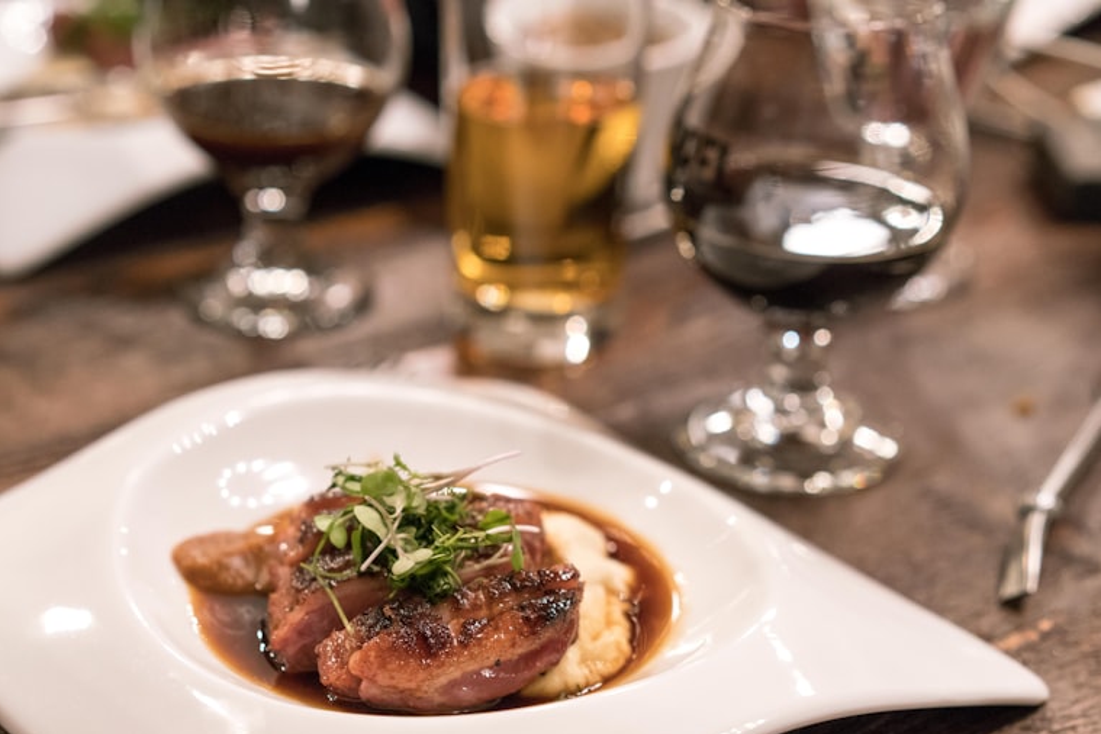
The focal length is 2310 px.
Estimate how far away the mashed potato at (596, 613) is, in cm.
63.3
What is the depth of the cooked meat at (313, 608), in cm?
61.8
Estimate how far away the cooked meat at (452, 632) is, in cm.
60.0
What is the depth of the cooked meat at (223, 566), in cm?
64.7
